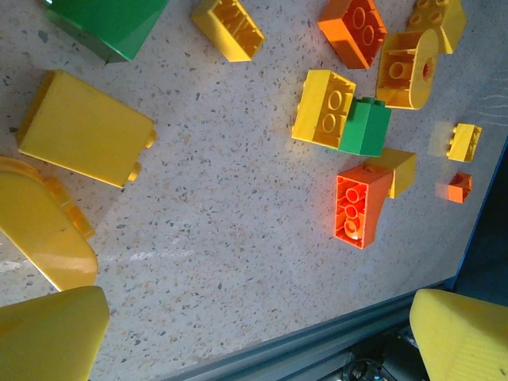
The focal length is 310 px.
> Suppose the yellow block at [76, 128] got nudged directly toward the green brick at [363, 134]. Would it move to the right or left in the image?
Right.
> A point one quarter of the way from the yellow brick at [327, 97] toward the yellow block at [76, 128] lies on which side of the yellow brick at [327, 97], right or left?
Left.
